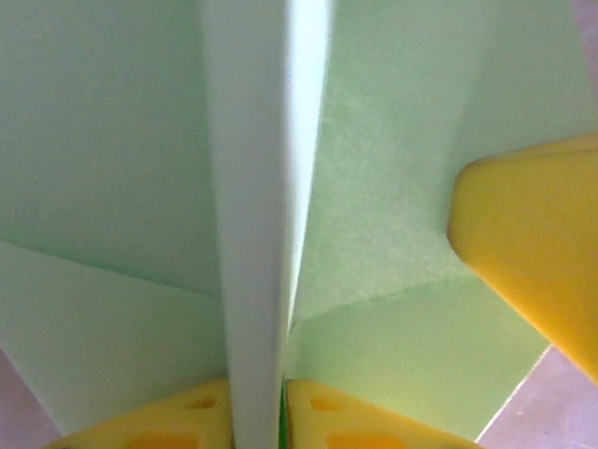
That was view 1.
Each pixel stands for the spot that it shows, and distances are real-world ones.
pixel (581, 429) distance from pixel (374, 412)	8 centimeters
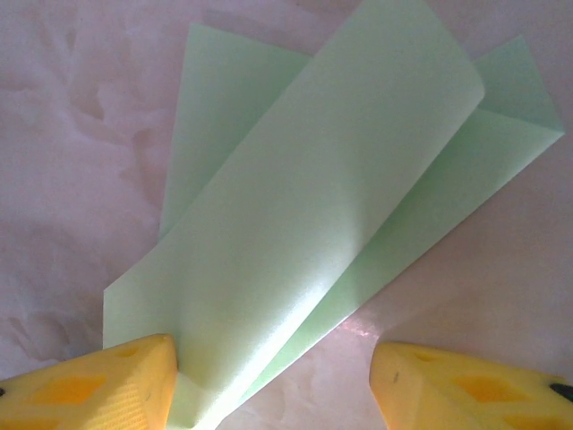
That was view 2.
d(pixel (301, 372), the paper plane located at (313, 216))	5 centimeters
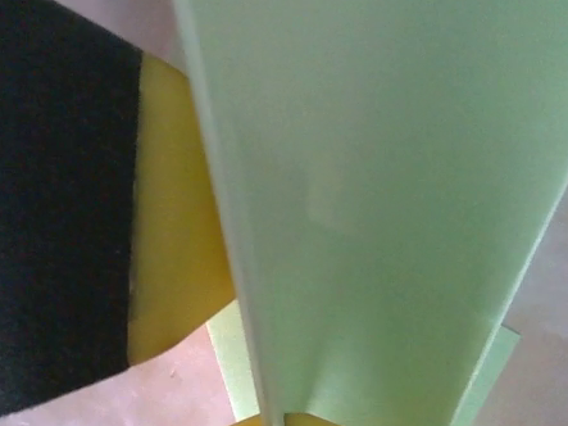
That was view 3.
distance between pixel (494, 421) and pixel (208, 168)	6 centimeters
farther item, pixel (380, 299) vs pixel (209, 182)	Pixel (380, 299)
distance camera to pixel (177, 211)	6 centimeters
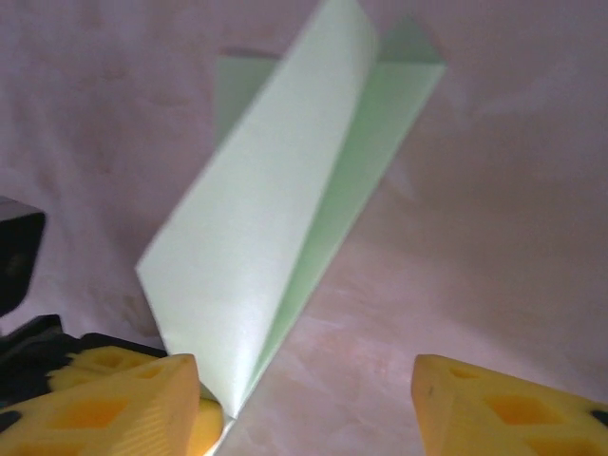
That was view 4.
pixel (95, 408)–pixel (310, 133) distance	9 centimeters
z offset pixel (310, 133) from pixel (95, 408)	4 centimeters
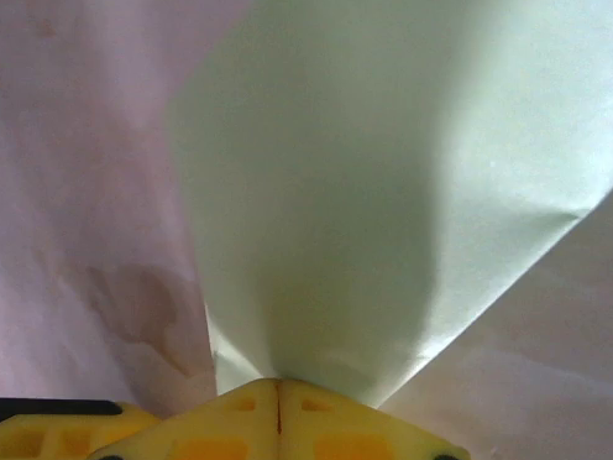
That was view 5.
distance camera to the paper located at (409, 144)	7 centimeters
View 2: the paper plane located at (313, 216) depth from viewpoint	8 centimeters
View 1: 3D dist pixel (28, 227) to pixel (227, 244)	3 centimeters
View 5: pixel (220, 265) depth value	10 centimeters
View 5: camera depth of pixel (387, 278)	8 centimeters
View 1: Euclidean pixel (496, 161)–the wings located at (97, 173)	6 centimeters
